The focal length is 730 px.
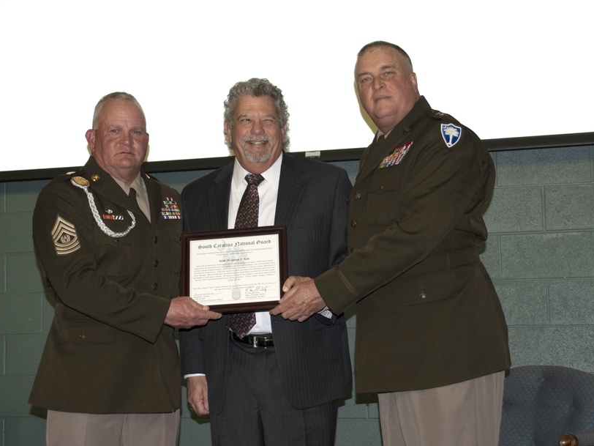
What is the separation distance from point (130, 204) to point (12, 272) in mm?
1545

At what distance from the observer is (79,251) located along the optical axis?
273 cm

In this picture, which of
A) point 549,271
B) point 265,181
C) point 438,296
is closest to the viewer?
point 438,296

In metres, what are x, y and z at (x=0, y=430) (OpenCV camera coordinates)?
(-1.65, 1.15, 4.02)

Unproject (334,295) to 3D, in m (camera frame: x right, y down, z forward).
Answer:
(0.13, 0.25, 2.52)

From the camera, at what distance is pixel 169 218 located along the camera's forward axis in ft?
9.77

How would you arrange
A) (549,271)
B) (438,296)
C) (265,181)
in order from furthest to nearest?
1. (549,271)
2. (265,181)
3. (438,296)

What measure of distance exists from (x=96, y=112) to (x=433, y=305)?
1591 mm

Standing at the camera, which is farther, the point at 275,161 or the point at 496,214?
the point at 496,214

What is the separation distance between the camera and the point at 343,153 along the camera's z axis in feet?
11.7

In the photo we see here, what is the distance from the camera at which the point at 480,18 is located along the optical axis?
3394 mm

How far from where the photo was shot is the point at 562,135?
3.30m

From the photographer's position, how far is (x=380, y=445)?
3622 mm

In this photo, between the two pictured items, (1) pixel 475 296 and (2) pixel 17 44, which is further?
(2) pixel 17 44

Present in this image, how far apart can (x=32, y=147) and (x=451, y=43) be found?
7.43ft

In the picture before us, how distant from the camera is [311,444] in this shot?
261cm

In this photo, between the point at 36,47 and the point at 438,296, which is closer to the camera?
the point at 438,296

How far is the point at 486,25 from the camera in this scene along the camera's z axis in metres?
3.39

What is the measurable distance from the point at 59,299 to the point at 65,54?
1.69 metres

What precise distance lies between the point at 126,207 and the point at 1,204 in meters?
1.57

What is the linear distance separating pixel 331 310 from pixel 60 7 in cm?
243

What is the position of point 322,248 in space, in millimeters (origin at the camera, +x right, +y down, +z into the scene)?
(97, 99, 2800)

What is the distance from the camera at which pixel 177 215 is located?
3026 mm
